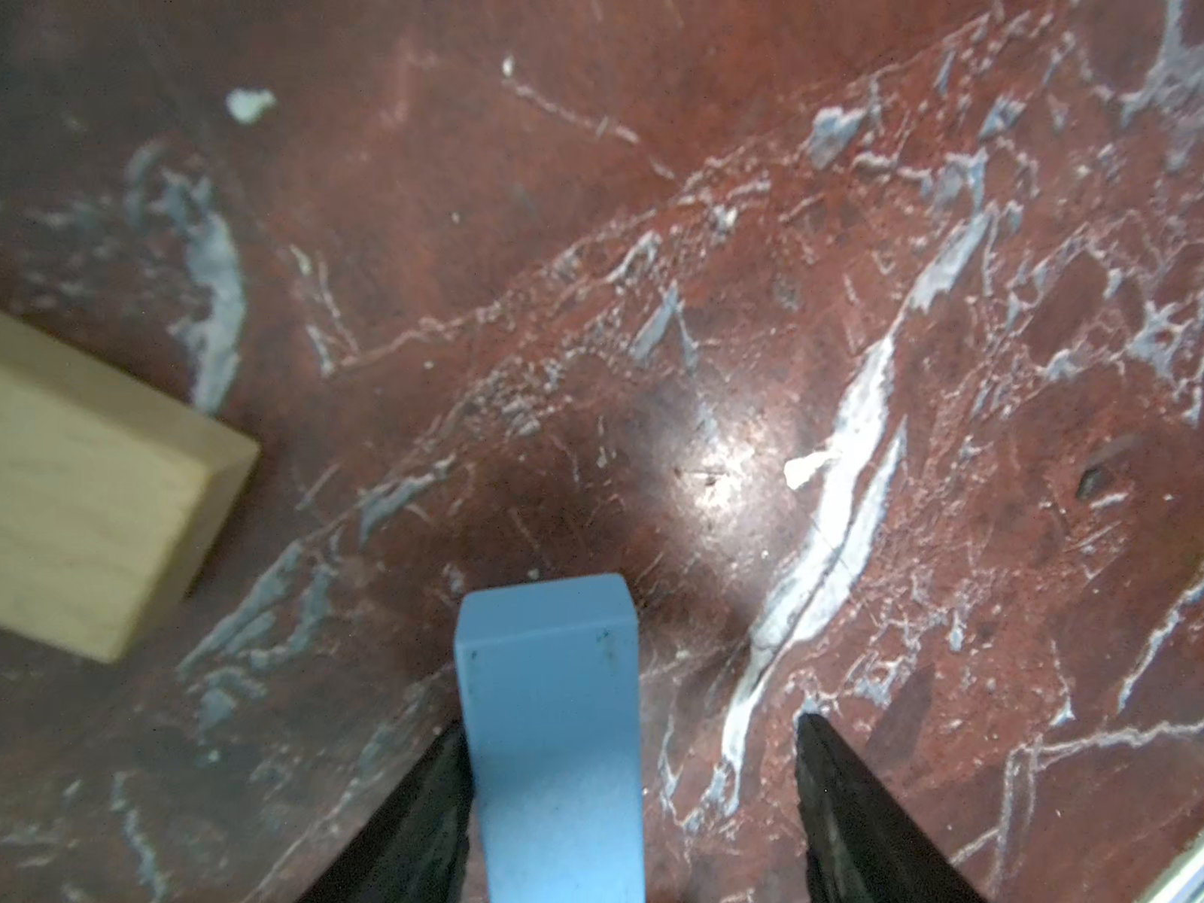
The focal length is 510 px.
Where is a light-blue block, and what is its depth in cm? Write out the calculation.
Pixel: (544, 637)
Edges: (468, 742), (639, 738)
Size in pixels = √((639 - 468)² + (742 - 738)²) = 171 px
Actual size ≈ 2.9 cm
Distance = focal length · actual size / size in pixels = 510 · 2.9 / 171 = 8.6 cm
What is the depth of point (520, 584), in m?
0.092
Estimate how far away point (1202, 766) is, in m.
0.155
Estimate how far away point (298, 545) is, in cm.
8.2
